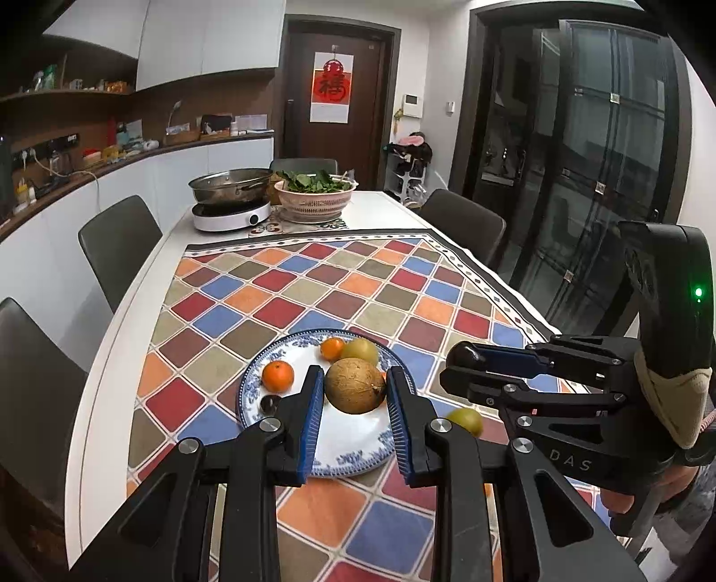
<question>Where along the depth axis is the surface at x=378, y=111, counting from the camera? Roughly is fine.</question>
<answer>approx. 197 cm</answer>
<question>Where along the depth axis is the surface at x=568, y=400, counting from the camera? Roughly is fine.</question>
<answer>approx. 9 cm</answer>
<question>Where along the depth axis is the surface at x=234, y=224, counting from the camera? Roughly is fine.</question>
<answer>approx. 68 cm</answer>
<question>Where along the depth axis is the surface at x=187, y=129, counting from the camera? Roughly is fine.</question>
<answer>approx. 145 cm</answer>
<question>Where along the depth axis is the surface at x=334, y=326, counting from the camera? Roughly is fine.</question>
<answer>approx. 44 cm</answer>
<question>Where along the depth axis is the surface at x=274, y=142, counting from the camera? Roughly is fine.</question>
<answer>approx. 164 cm</answer>
